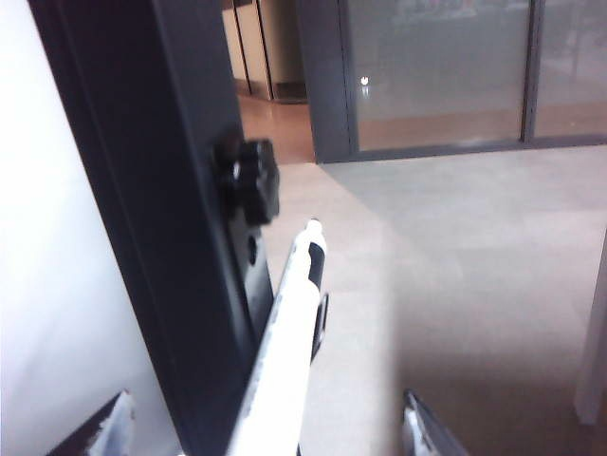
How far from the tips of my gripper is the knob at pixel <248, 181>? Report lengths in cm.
5.0 cm
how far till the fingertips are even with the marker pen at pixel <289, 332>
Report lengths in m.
0.029 m
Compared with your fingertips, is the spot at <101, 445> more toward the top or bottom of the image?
bottom
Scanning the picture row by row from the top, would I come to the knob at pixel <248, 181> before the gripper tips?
yes
